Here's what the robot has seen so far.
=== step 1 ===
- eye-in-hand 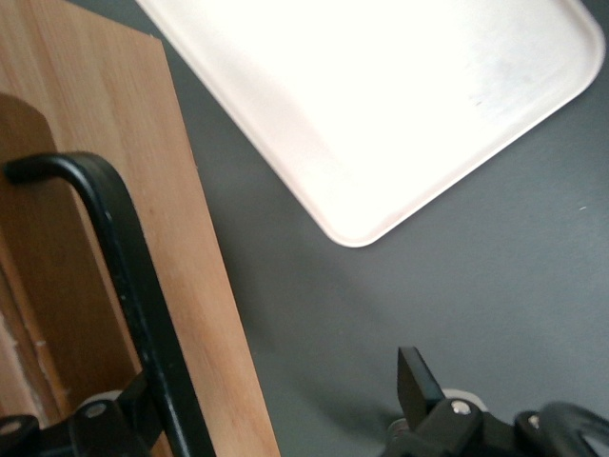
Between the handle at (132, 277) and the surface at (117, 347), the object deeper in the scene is the surface at (117, 347).
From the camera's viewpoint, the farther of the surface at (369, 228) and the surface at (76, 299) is the surface at (369, 228).
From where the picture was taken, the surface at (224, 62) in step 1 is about 362mm away.
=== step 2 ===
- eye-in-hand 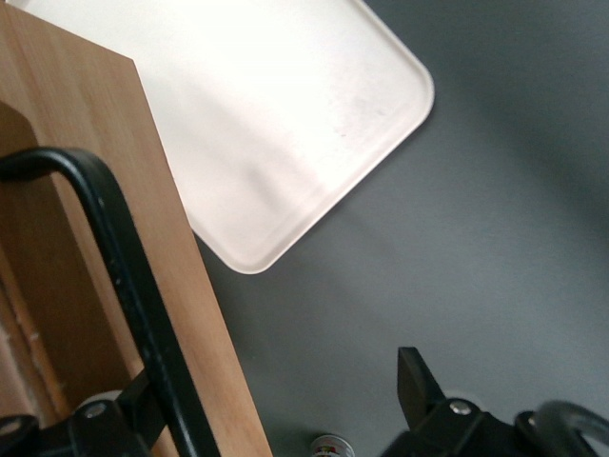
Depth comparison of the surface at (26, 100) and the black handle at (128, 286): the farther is the surface at (26, 100).
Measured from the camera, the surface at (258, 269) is 397mm away.
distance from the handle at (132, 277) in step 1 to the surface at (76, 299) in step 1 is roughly 37mm
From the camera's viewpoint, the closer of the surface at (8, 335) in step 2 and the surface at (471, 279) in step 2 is the surface at (8, 335) in step 2.
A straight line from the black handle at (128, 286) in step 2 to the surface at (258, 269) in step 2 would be 294mm long.
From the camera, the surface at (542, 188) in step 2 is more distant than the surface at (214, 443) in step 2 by 212mm.
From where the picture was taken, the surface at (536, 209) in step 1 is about 326mm away.
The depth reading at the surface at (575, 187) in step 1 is 314mm.
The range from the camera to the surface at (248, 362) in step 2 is 426mm.
